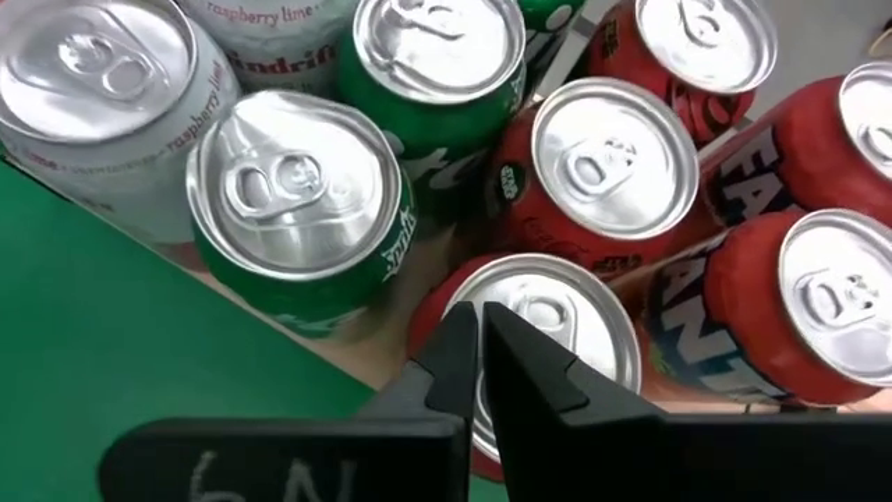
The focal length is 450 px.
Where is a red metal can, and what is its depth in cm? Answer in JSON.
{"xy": [763, 322], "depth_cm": 13.4}
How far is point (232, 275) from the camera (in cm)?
11.4
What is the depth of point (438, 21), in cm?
13.6
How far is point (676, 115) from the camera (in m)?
0.142
